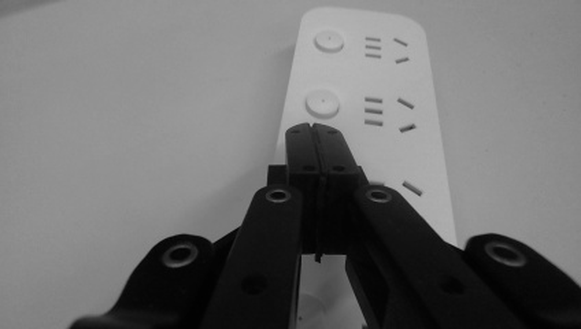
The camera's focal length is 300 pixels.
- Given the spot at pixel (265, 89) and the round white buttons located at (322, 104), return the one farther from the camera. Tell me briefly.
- The spot at pixel (265, 89) is further.
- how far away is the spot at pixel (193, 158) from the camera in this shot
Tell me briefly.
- About 0.154 m from the camera.
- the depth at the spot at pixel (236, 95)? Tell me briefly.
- Its depth is about 0.176 m.
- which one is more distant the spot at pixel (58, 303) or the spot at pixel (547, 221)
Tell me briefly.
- The spot at pixel (547, 221) is further.
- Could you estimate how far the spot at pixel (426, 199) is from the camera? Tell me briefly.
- 0.111 m.
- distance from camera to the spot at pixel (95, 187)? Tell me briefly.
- It's roughly 0.144 m from the lens.
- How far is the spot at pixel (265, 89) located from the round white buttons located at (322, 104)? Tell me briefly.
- Just about 0.059 m.
